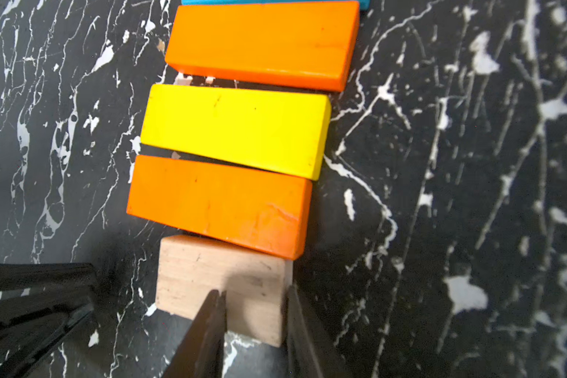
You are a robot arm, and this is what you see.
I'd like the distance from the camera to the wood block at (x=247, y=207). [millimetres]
About 96mm
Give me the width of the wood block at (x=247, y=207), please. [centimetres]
About 2.8cm
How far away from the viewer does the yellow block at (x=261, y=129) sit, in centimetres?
About 9.6cm
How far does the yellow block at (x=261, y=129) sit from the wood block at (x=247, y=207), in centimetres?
About 2.9cm
